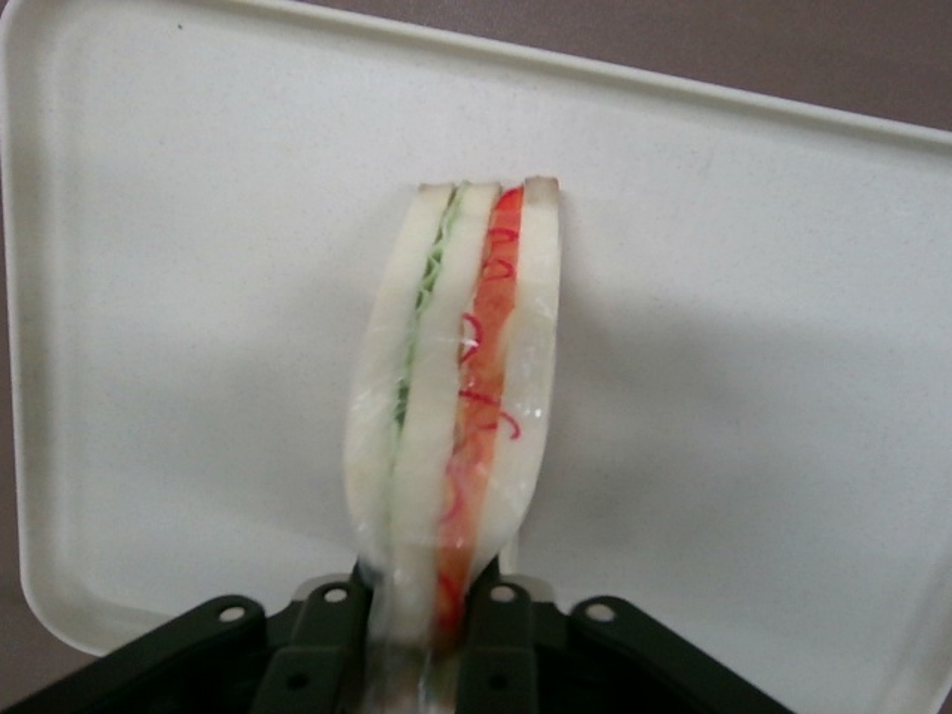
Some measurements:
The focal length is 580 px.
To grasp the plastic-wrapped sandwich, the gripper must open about 5 centimeters.
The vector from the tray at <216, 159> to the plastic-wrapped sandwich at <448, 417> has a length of 14 centimeters.
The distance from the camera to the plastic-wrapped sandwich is 14 centimeters.
